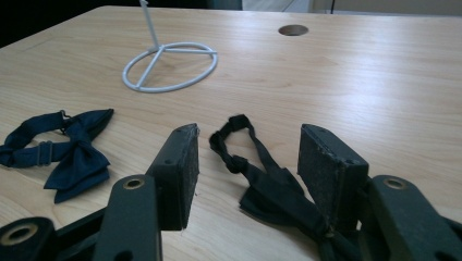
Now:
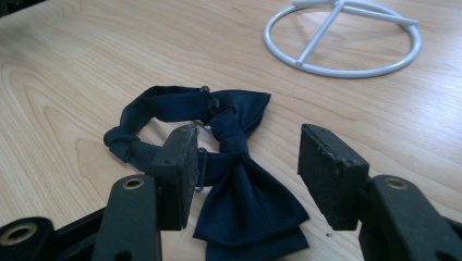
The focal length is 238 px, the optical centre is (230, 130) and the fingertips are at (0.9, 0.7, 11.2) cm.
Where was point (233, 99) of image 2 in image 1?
[88, 116]
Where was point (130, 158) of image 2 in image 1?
[12, 163]
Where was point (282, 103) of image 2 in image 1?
[123, 113]
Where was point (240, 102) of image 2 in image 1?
[92, 117]
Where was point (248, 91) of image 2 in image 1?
[100, 110]
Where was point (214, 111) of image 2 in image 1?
[69, 124]
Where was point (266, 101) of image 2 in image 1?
[110, 114]
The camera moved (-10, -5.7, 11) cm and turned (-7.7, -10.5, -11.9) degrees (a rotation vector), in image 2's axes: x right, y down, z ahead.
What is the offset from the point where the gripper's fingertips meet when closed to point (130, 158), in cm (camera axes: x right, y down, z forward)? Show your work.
In image 1: (12, 163)
Lens distortion: small
With the camera's turn undone = (12, 163) rotated by (7.7, 10.5, 11.9) degrees = (82, 93)
Disparity in y = 93 − 158 = -65 px
Pixels from centre = 93 − 130 = -37 px
Depth = (focal length × move down − pixels from centre × move ahead) ÷ disparity = (238 × (-5.7) − (-37) × 11) ÷ (-65) = (-1356.6 − (-407)) ÷ (-65) = -949.6 ÷ (-65) = 14.6 cm
Right of the camera = (x − centre x) × depth ÷ focal length = (130 − 230) × 14.6 ÷ 238 = -6.1 cm
Down from the camera = (y − centre y) × depth ÷ focal length = (158 − 130) × 14.6 ÷ 238 = 1.7 cm
Offset = (right, down, depth) − fingertips = (-6.1, 1.7, 14.6) − (0.9, 0.7, 11.2) = (-7.0, 1.0, 3.4) cm
Would the fingertips close on that exact spot? no
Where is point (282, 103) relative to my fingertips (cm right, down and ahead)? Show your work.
In image 1: (123, 113)
Lens distortion: small
With the camera's turn undone = (123, 113) rotated by (7.7, 10.5, 11.9) degrees = (179, 66)
Disparity in x = 179 − 282 = -103 px
Pixels from centre = 179 − 230 = -51 px
Depth = (focal length × move right − pixels from centre × move ahead) ÷ disparity = (238 × (-10) − (-51) × 11) ÷ (-103) = (-2380 − (-561)) ÷ (-103) = -1819 ÷ (-103) = 17.7 cm
Right of the camera = (x − centre x) × depth ÷ focal length = (282 − 230) × 17.7 ÷ 238 = 3.9 cm
Down from the camera = (y − centre y) × depth ÷ focal length = (103 − 130) × 17.7 ÷ 238 = -2.0 cm
Offset = (right, down, depth) − fingertips = (3.9, -2.0, 17.7) − (0.9, 0.7, 11.2) = (3.0, -2.7, 6.5) cm
Would the fingertips close on that exact spot? no
